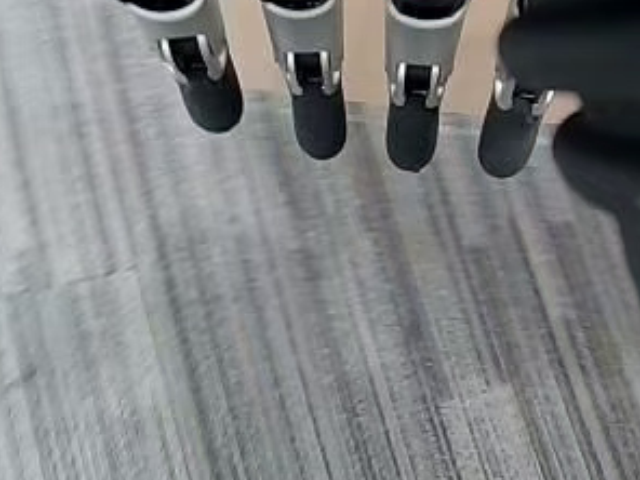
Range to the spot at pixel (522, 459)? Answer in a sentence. It's roughly 0.604 m from the lens.
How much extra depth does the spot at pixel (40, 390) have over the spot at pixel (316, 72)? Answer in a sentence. I'd say 0.407 m.
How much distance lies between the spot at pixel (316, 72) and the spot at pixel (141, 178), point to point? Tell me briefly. Straight line: 0.507 m.
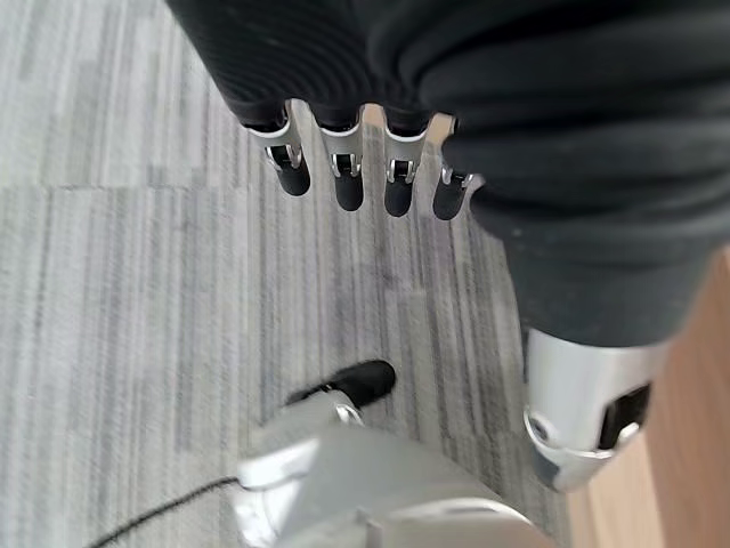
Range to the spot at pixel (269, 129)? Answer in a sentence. It's roughly 0.129 m from the lens.
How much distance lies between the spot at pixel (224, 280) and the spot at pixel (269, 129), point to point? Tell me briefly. Straight line: 0.528 m.
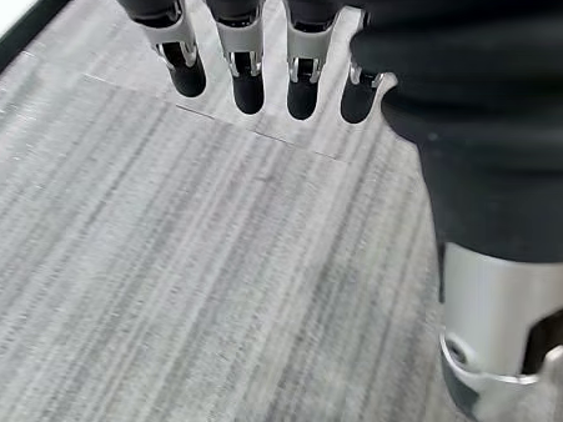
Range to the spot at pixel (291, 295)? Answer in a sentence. It's roughly 0.509 m from the lens.
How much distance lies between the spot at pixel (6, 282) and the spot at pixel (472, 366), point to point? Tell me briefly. Straight line: 0.624 m.
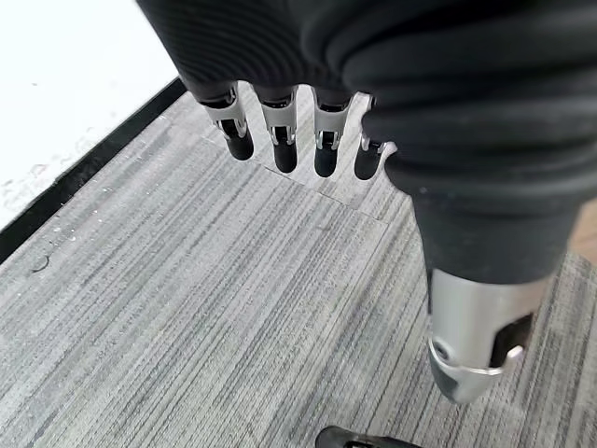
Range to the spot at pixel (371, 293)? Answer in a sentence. It's roughly 0.528 m from the lens.
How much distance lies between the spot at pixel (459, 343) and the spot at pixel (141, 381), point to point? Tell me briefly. Straight line: 0.560 m.
